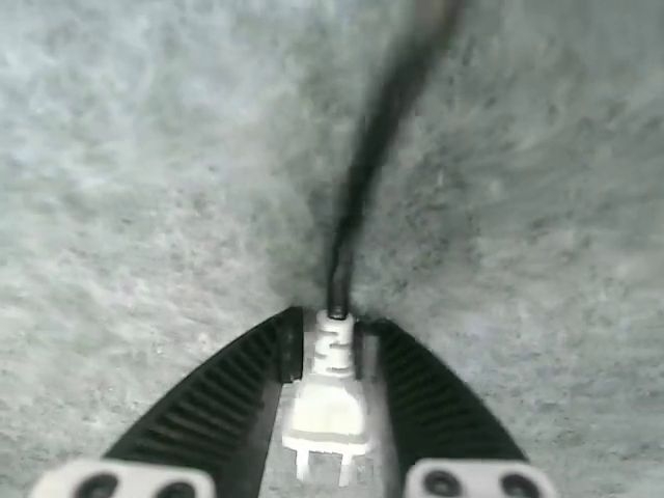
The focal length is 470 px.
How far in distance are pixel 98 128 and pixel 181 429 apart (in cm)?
5.8

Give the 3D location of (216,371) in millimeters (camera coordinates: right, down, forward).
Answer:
(-26, 26, 98)

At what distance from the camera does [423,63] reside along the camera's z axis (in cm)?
8.0

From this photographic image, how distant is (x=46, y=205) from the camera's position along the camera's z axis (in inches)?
3.91

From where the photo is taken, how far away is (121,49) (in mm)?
80

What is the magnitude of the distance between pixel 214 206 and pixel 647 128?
8.5 centimetres

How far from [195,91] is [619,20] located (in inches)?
2.84

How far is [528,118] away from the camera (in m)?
0.086

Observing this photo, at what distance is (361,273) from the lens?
0.110 meters

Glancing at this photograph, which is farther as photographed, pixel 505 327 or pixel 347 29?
pixel 505 327

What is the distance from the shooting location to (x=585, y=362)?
0.128 m

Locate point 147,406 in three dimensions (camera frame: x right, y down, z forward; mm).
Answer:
(-59, 47, 142)

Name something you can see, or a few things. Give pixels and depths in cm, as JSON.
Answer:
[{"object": "white two-prong plug", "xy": [330, 399], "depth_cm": 12.0}]

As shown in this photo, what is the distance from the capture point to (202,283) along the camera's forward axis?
0.369ft

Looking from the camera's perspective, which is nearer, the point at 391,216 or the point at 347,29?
the point at 347,29

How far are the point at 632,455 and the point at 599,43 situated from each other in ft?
0.459

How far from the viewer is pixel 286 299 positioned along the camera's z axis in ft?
0.377
